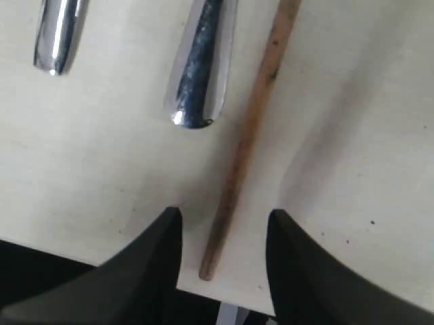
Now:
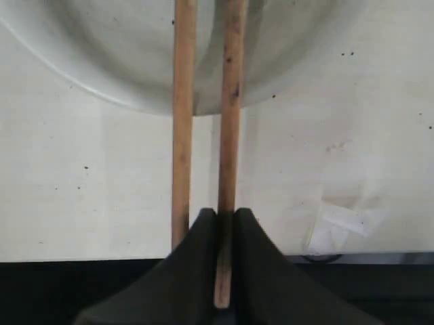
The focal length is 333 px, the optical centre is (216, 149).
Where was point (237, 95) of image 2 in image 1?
moved
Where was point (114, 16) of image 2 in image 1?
out of view
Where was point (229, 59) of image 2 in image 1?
moved
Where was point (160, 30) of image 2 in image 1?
out of view
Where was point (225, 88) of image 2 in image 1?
moved
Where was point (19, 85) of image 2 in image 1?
[377, 103]
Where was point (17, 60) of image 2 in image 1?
[398, 73]
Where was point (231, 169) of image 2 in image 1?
moved
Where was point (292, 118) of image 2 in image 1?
out of view
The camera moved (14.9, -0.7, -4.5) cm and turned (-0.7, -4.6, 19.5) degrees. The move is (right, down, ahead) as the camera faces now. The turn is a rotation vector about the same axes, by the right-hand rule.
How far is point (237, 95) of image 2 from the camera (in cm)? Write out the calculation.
Match in image 1: it moved, so can't triangulate
Depth ≈ 10.4 cm
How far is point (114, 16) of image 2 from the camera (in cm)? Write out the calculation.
Match in image 1: out of view, so can't triangulate
Depth ≈ 13.9 cm
